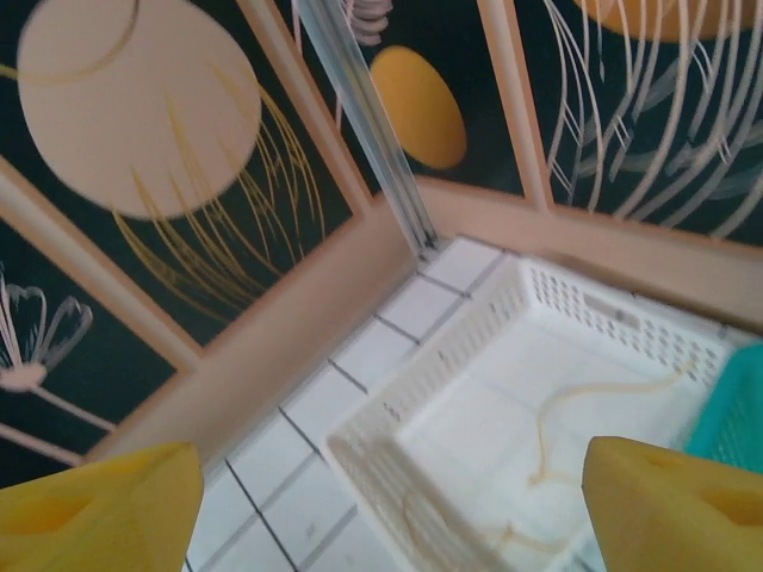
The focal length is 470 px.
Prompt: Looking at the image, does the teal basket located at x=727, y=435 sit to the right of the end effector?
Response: Yes

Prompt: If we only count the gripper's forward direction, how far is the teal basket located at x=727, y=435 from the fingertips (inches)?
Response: The fingertips would come level with the teal basket located at x=727, y=435 after a forward move of 8.2 in.

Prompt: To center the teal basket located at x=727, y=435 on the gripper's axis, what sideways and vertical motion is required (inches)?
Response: Aligning the claw with the teal basket located at x=727, y=435 in the gripper's frame takes 10.5 in right and 7.5 in down.

